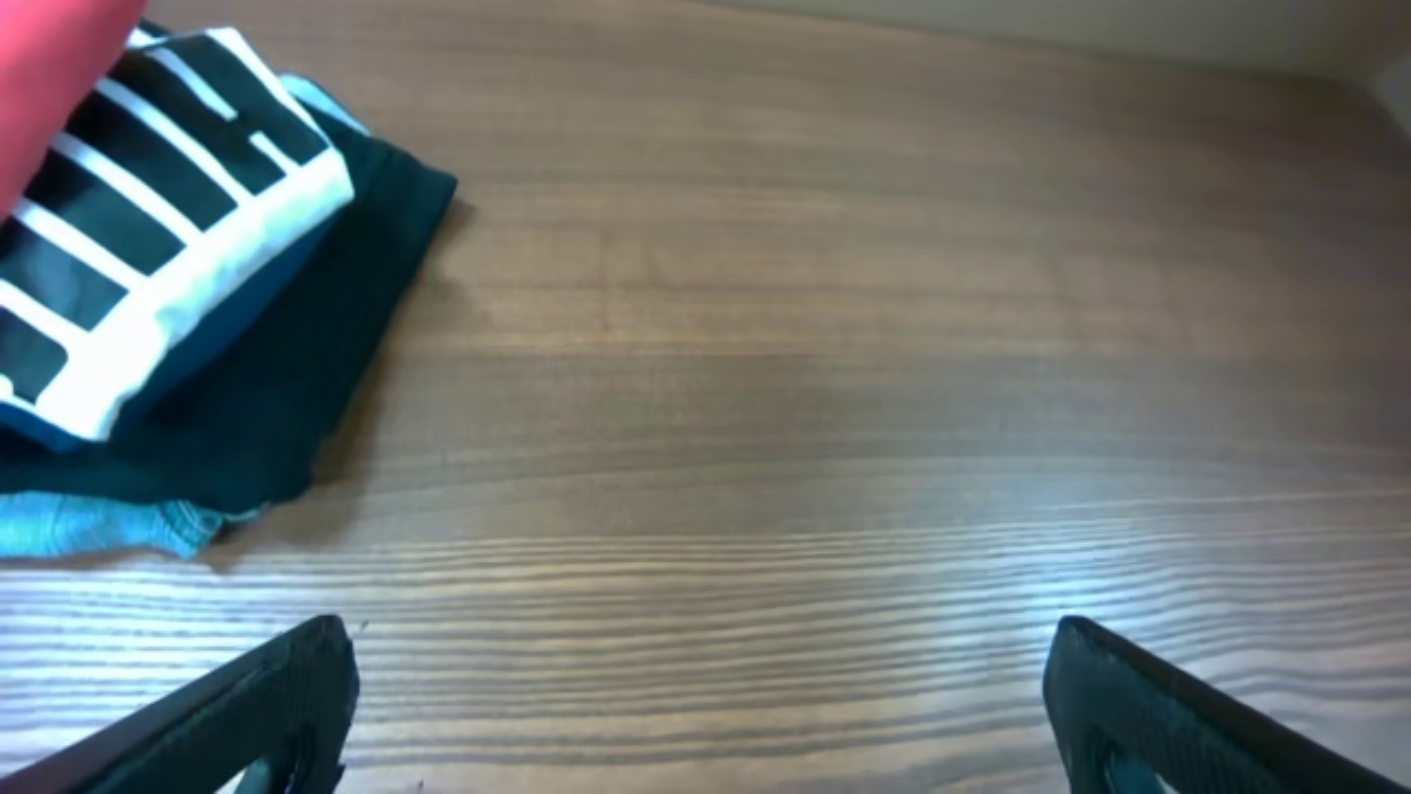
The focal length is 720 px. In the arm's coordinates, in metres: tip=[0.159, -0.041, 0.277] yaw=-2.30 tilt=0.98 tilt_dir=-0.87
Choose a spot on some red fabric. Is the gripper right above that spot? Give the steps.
Red fabric: pixel (60, 34)
Spot straight below the gripper: (579, 757)
Error right in the image ~ -0.210 m
Error up in the image ~ 0.214 m
Image right, in the arm's axes = (cos(yaw), sin(yaw)) = (cos(-2.30), sin(-2.30)) = (-0.666, -0.746)
Image up, in the arm's axes = (-sin(yaw), cos(yaw)) = (0.746, -0.666)
Move = error right * image right + error up * image up = -0.210 * (-0.666, -0.746) + 0.214 * (0.746, -0.666) = (0.300, 0.014) m
Goal = tip + move = (0.159, -0.041) + (0.300, 0.014) = (0.459, -0.027) m
Distance to move = sqrt(0.300**2 + 0.014**2) = 0.300 m
Lined up (within 0.02 m)? 0.300 >= 0.02, so no
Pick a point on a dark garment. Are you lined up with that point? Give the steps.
Dark garment: pixel (217, 451)
Spot straight below the gripper: (579, 757)
Error right in the image ~ -0.175 m
Error up in the image ~ 0.116 m
Image right, in the arm's axes = (cos(yaw), sin(yaw)) = (cos(-2.30), sin(-2.30)) = (-0.666, -0.746)
Image up, in the arm's axes = (-sin(yaw), cos(yaw)) = (0.746, -0.666)
Move = error right * image right + error up * image up = -0.175 * (-0.666, -0.746) + 0.116 * (0.746, -0.666) = (0.203, 0.053) m
Goal = tip + move = (0.159, -0.041) + (0.203, 0.053) = (0.362, 0.012) m
Distance to move = sqrt(0.203**2 + 0.053**2) = 0.210 m
Lined up (within 0.02 m)? 0.210 >= 0.02, so no
